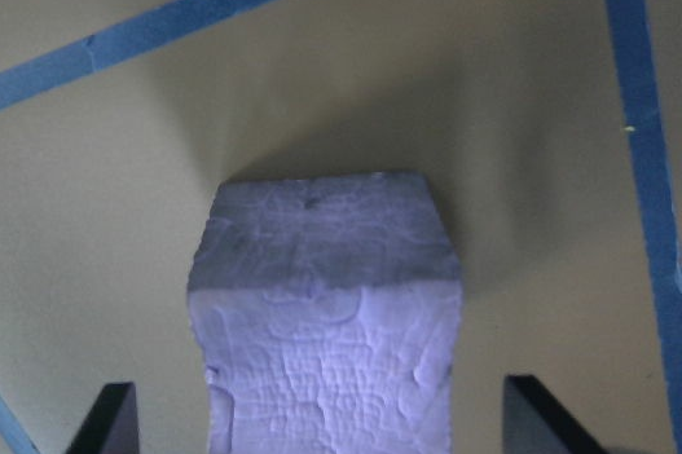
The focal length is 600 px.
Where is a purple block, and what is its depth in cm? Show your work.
Pixel: (326, 325)
Edges: (191, 325), (458, 323)
Apparent size = √((458 - 191)² + (325 - 323)²) = 267 px
Actual size ≈ 6.0 cm
Depth = focal length × actual size / apparent size = 600 × 6.0 / 267 = 13.5 cm
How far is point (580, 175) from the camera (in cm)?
17.7
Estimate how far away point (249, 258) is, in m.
0.143
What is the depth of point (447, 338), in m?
0.133
